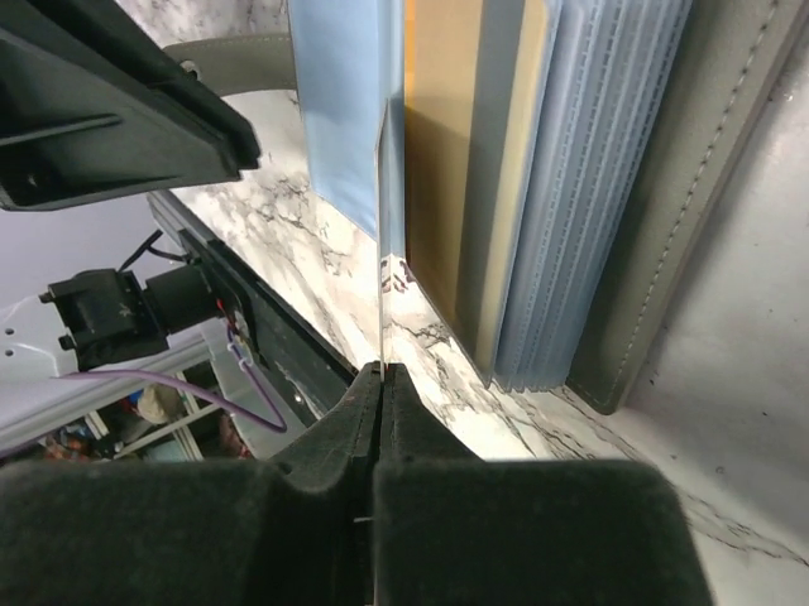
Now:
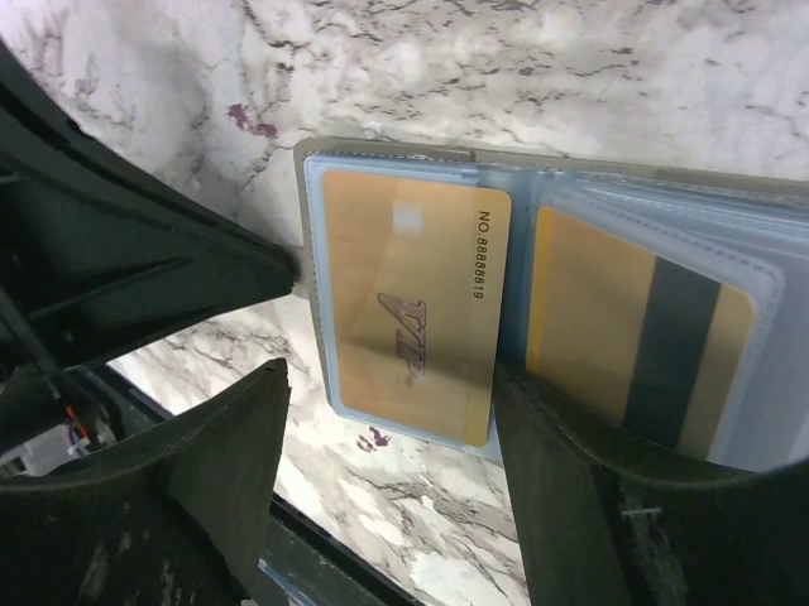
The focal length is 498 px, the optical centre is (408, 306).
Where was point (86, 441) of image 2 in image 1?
[238, 338]
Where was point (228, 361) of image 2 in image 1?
[299, 220]
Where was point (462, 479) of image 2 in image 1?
hidden
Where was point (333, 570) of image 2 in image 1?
hidden
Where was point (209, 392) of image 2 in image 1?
[293, 260]
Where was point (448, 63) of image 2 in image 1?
out of view
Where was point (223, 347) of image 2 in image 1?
[294, 205]
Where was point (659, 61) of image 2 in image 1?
out of view
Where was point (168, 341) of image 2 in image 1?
[263, 213]
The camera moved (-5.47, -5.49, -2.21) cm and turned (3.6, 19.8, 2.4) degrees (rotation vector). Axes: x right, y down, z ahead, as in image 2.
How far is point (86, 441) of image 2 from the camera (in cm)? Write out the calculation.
Match in image 1: (238, 338)
Lens distortion: small
Without the rotation = (238, 338) rotated by (-3.6, -19.8, -2.4) degrees = (10, 393)
Disparity in x = 10 − 86 = -76 px
Pixels from centre = 10 − 408 = -398 px
Depth = (focal length × move right − pixels from centre × move ahead) / disparity = (498 × (-5.47) − (-398) × (-2.21)) / (-76) = (-2724.06 − 879.58) / (-76) = -3603.64 / (-76) = 47.4 cm
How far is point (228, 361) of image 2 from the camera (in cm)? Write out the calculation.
Match in image 1: (299, 220)
Lens distortion: small
Without the rotation = (299, 220) rotated by (-3.6, -19.8, -2.4) degrees = (94, 251)
Disparity in x = 94 − 228 = -134 px
Pixels from centre = 94 − 408 = -314 px
Depth = (focal length × move right − pixels from centre × move ahead) / disparity = (498 × (-5.47) − (-314) × (-2.21)) / (-134) = (-2724.06 − 693.94) / (-134) = -3418 / (-134) = 25.5 cm
